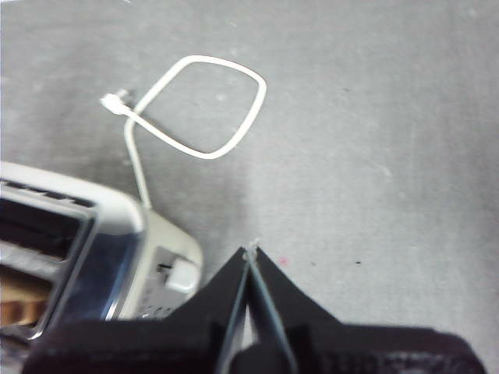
The horizontal and vertical correction to target the button is 0.063 m to the left and 0.108 m down.
Looking down the gripper's axis, the fingertips are behind the button by 0.139 m.
